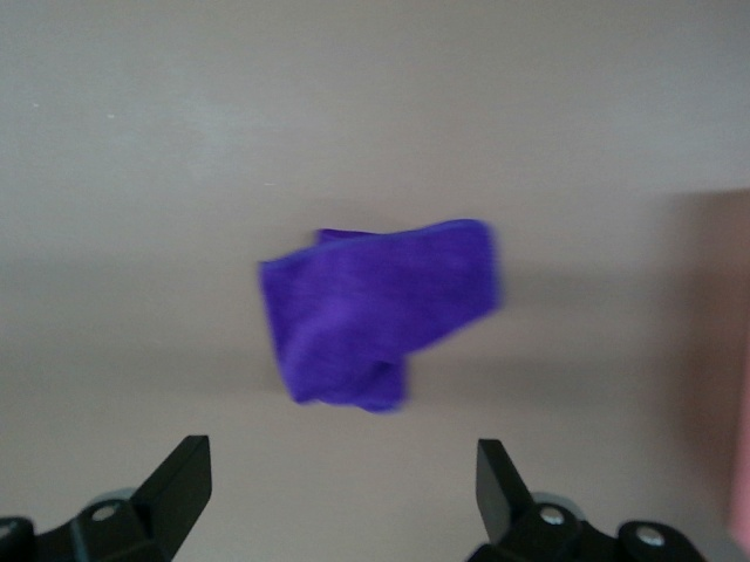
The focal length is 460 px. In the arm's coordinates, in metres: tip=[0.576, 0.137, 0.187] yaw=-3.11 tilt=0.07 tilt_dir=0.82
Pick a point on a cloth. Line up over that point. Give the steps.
Cloth: at (381, 312)
Spot straight below the gripper: (372, 327)
Offset right in the picture ~ 0.006 m
Offset up in the picture ~ 0.011 m
Picture right, in the arm's axes = (cos(yaw), sin(yaw)) = (cos(-3.11), sin(-3.11)) = (-1.000, -0.032)
Picture up, in the arm's axes = (-sin(yaw), cos(yaw)) = (0.032, -1.000)
Move = offset right * picture right + offset up * picture up = 0.006 * (-1.000, -0.032) + 0.011 * (0.032, -1.000) = (-0.006, -0.011) m
Target = tip + move = (0.576, 0.137) + (-0.006, -0.011) = (0.570, 0.126) m
Distance to move = sqrt((-0.006)**2 + (-0.011)**2) = 0.013 m
Lined up before the move (within 0.02 m)? 0.013 < 0.02, so yes
